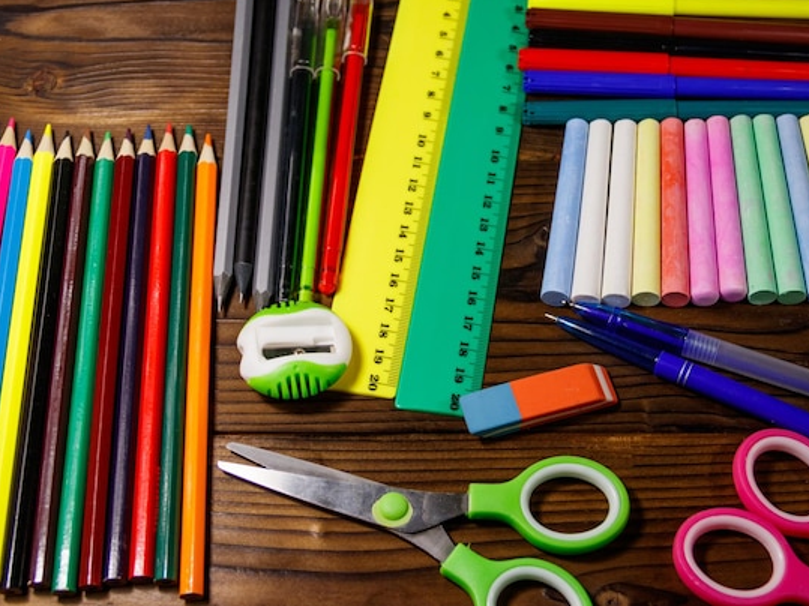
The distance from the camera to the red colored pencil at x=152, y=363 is 546 mm.
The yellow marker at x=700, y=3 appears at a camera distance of 642 mm.
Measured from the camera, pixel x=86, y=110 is 619 mm away.
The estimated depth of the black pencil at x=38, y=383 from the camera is 540 mm.
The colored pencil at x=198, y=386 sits 544 mm from the camera.
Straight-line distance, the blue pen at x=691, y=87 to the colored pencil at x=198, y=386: 244 mm.
